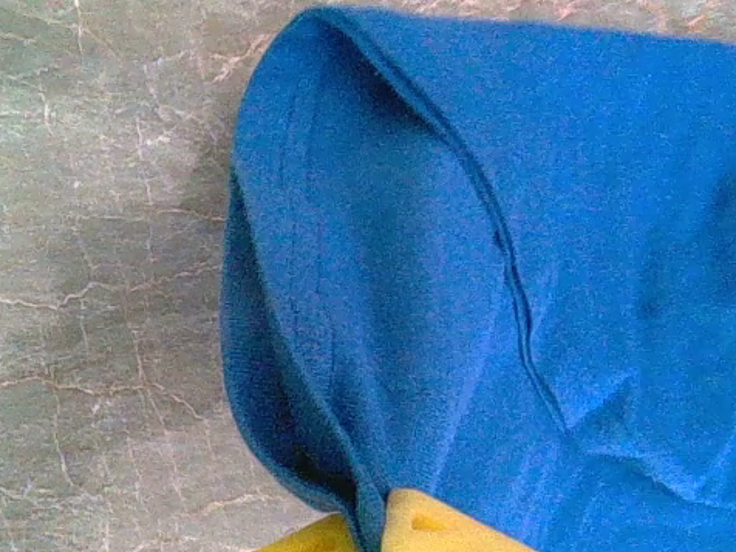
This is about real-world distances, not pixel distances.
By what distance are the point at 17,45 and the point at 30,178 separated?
3.4 centimetres

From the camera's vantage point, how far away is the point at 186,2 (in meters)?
0.175

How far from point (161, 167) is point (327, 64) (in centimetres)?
5.9

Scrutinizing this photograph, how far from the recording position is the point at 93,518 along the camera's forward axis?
17.0 centimetres

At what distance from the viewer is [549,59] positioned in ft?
0.694

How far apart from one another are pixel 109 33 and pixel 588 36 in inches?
6.34

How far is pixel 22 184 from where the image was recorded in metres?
0.161

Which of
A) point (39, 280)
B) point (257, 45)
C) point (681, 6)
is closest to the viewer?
point (39, 280)

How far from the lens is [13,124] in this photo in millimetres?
159

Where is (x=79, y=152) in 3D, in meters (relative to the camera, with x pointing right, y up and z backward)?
(-0.078, 0.034, -0.166)

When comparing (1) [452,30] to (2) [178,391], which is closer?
(2) [178,391]

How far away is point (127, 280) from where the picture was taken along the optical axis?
0.172 metres

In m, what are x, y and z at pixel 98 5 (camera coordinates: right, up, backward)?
(-0.073, 0.073, -0.166)

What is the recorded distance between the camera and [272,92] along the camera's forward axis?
182mm

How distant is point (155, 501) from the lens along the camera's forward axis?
176mm

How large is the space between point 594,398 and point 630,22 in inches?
5.84

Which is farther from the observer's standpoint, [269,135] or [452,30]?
[452,30]
